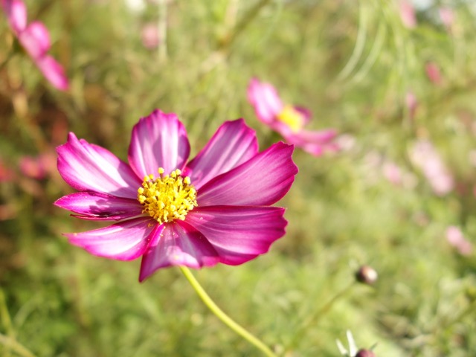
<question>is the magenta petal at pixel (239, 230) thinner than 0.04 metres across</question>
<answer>yes</answer>
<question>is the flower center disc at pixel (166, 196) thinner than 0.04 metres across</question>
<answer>yes</answer>
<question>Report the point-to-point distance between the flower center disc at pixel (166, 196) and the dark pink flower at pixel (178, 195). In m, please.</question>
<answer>The Euclidean distance from the flower center disc at pixel (166, 196) to the dark pink flower at pixel (178, 195) measures 0.005 metres.</answer>
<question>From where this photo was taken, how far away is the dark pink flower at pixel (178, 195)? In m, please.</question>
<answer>Judging by eye, the dark pink flower at pixel (178, 195) is 0.220 metres from the camera.</answer>
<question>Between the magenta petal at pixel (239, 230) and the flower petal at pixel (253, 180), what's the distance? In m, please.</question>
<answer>Going straight from the magenta petal at pixel (239, 230) to the flower petal at pixel (253, 180) covers 0.018 metres.</answer>
